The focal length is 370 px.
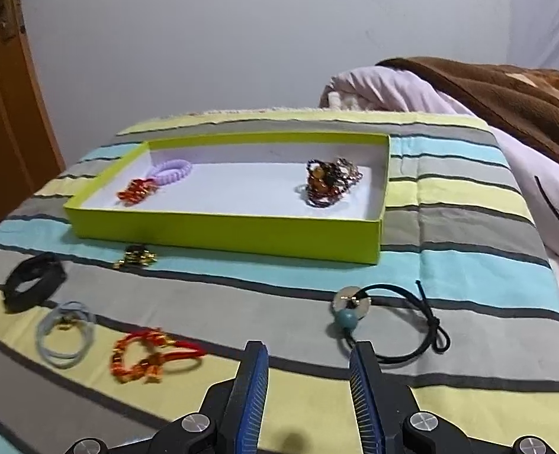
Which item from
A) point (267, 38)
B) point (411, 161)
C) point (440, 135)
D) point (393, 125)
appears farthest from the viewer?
point (267, 38)

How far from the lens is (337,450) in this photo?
0.14m

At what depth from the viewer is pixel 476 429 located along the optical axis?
0.13m

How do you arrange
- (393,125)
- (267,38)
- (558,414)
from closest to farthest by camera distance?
(558,414) < (393,125) < (267,38)

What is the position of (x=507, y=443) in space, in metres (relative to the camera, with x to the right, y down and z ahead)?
(0.100, 0.094, 0.117)

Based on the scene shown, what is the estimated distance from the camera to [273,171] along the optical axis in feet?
1.17

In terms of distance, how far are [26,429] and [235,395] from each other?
16.7cm

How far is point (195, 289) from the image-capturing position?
0.768 feet

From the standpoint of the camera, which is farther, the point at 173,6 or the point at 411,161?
the point at 173,6

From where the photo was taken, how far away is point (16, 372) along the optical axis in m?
0.19

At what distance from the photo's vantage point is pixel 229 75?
4.355 feet

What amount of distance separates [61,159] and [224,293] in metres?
1.08

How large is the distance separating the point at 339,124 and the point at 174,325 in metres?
0.34

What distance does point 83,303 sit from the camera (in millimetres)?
237

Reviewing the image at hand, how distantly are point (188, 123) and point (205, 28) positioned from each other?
900mm

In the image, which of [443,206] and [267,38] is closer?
[443,206]

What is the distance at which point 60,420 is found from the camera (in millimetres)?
156

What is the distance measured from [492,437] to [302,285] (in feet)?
0.47

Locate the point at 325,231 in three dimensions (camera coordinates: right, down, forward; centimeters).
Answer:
(2.9, 0.3, 22.5)

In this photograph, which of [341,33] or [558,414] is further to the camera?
[341,33]

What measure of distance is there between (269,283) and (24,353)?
185mm

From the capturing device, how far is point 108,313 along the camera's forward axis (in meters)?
0.23

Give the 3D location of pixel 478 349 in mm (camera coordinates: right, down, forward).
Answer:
(104, 63, 162)
